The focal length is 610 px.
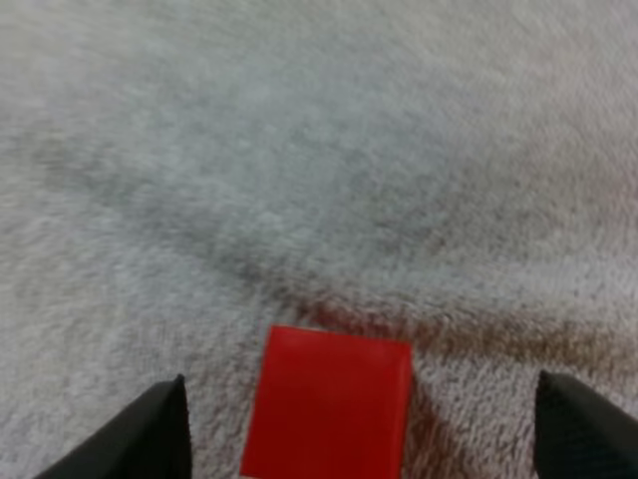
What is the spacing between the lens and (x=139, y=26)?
25.4 cm

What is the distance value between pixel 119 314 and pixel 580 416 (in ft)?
0.536

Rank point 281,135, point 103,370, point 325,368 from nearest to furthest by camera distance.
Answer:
point 325,368, point 103,370, point 281,135

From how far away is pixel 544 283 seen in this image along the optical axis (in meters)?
0.193

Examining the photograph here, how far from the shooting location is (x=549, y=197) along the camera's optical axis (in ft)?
0.666

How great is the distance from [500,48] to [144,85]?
138mm

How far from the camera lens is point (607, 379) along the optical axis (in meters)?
0.181

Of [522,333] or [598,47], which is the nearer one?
[522,333]

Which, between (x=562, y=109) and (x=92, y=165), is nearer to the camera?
(x=562, y=109)

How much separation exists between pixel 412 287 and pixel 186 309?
77 mm

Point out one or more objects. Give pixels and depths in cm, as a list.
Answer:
- red cube (330, 403): 15.2 cm

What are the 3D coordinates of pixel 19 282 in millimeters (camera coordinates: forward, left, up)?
(221, 111, -12)

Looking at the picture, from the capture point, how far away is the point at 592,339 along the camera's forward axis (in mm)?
186

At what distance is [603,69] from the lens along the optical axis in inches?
8.50

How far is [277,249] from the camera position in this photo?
211 millimetres

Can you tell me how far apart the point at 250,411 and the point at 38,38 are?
7.26 inches

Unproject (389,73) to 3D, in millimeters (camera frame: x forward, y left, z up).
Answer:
(229, -24, 66)

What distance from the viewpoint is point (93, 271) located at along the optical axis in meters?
0.219
